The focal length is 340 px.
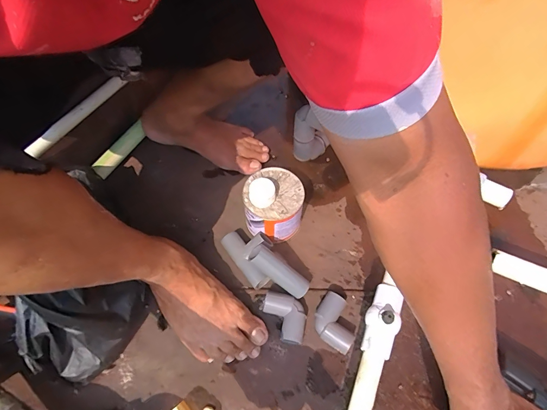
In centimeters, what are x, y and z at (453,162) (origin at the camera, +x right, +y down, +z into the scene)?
(12.8, -3.0, 24.0)

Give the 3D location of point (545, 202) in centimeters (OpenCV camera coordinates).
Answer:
(52.0, -0.6, 64.6)

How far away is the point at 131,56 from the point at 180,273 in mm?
285

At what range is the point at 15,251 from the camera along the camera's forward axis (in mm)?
243

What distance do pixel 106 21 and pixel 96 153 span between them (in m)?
0.470

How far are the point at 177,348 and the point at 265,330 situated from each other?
138 mm

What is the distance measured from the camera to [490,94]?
0.545m

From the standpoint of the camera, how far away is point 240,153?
669 mm

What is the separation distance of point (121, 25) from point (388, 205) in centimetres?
24.2

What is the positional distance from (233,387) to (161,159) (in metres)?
0.441

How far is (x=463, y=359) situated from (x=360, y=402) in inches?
6.00

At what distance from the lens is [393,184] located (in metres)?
0.258

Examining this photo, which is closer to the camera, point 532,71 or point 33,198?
point 33,198

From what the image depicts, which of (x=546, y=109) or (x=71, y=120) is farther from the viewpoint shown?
(x=71, y=120)

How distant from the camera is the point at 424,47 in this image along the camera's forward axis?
19.1cm

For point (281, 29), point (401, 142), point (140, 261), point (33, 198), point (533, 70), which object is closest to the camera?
point (281, 29)

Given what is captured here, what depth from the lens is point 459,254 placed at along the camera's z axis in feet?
0.856

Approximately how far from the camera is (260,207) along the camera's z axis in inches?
21.06

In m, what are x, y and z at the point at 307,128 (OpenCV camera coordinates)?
(0.052, -0.117, 0.515)

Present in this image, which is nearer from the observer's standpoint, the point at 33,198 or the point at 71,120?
the point at 33,198

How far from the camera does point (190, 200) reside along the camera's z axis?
0.641 m

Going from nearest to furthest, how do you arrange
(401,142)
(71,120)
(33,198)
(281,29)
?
(281,29)
(401,142)
(33,198)
(71,120)

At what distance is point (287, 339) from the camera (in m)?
0.498
